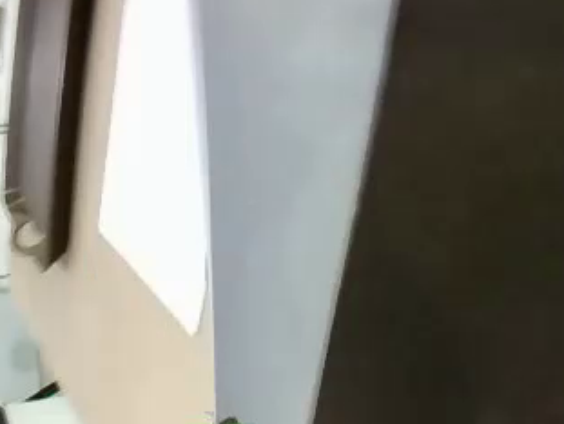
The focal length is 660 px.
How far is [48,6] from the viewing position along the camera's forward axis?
0.778 m

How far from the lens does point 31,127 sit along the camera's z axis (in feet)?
2.748

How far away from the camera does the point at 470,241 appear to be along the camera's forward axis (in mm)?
240

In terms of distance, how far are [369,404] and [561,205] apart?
0.129m

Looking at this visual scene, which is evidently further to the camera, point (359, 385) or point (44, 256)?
point (44, 256)

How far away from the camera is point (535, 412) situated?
0.212 metres

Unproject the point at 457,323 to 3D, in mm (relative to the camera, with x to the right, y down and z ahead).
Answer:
(69, 42, 245)

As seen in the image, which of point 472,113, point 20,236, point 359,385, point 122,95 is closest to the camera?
point 472,113

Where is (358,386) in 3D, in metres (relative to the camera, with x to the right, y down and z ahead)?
(0.036, 0.079, 0.290)

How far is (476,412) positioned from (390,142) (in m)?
0.116

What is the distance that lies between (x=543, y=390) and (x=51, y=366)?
69.3 centimetres

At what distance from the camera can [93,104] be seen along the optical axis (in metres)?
0.624

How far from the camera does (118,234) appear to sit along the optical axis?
56.3 cm

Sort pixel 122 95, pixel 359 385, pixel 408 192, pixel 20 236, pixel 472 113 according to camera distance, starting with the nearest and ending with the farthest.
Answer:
1. pixel 472 113
2. pixel 408 192
3. pixel 359 385
4. pixel 122 95
5. pixel 20 236

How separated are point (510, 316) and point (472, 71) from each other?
0.092 meters

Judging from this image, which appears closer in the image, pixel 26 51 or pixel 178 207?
pixel 178 207

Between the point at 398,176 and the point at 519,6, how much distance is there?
89 mm

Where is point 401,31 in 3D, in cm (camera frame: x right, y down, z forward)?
(5.2, -7.7, 27.0)

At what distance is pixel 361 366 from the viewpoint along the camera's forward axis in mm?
289

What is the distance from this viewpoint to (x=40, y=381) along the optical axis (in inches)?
186.00

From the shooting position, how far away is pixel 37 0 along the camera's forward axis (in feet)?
2.717

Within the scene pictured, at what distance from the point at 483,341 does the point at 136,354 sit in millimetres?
360

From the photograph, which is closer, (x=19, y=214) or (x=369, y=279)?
(x=369, y=279)
